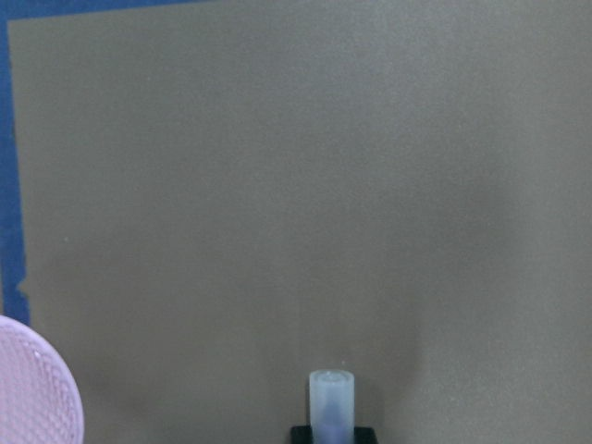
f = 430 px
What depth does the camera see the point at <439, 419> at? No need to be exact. The distance from the camera to the point at <439, 419> is 6 in.
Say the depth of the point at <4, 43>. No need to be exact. Seen from the camera, the point at <4, 43> lies at a depth of 6 in.
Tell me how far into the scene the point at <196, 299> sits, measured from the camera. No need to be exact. The distance between the camera and the point at <196, 299> comes out to 6 in.
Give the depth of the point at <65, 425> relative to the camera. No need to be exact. The camera sees the point at <65, 425> at a depth of 6 in.
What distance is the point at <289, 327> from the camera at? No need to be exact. The z-distance from the camera to the point at <289, 327> is 6 in.
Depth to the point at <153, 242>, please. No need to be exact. From the lens, the point at <153, 242> is about 6 in away.
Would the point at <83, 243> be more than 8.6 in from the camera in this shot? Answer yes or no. no
